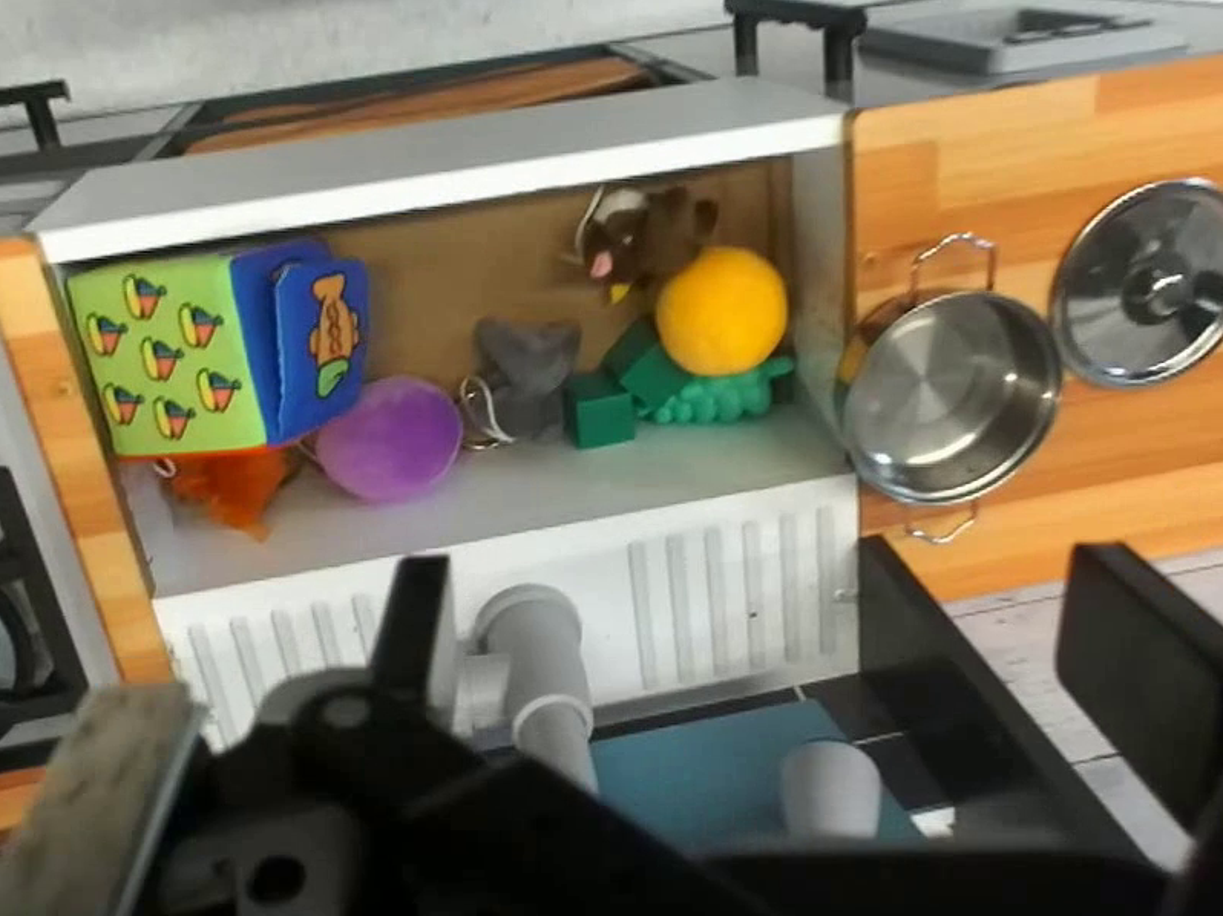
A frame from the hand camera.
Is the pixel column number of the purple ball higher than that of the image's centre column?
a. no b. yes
a
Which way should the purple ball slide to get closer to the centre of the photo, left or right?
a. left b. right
b
